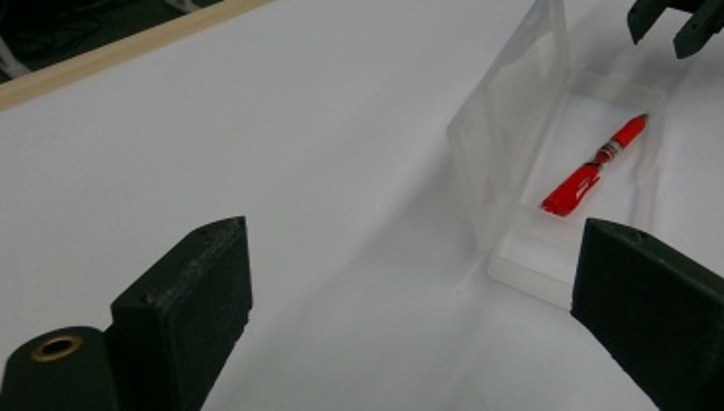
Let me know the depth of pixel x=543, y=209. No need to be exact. Approx. 260 mm.
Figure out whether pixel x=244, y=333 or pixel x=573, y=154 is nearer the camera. Pixel x=244, y=333.
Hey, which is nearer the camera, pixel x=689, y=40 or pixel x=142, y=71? Pixel x=689, y=40.
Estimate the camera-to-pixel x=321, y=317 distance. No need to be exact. Approx. 215 mm.
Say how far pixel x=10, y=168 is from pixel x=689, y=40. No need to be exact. Approx. 455 mm.
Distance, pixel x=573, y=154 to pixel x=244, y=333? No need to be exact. Approx. 245 mm.
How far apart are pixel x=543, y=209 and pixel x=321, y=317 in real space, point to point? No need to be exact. Approx. 150 mm.
